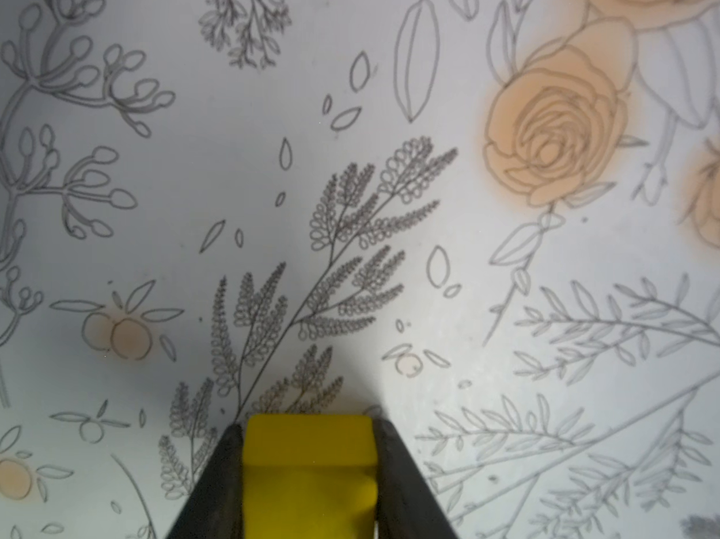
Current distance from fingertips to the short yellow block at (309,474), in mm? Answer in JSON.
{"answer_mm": 13}
